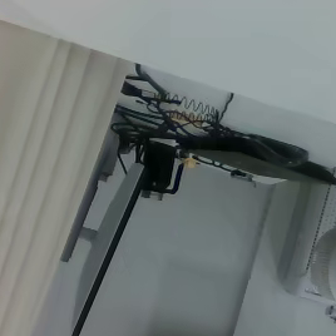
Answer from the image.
**Question:** is pixel x=228, y=83 more distant from the lens than pixel x=210, y=265
Return a boolean.
**Answer:** False

**Question:** is pixel x=137, y=45 more distant from the lens than pixel x=188, y=276
Return a boolean.
**Answer:** False

**Question:** is pixel x=211, y=115 more distant from the lens than pixel x=82, y=64
Return a boolean.
**Answer:** True

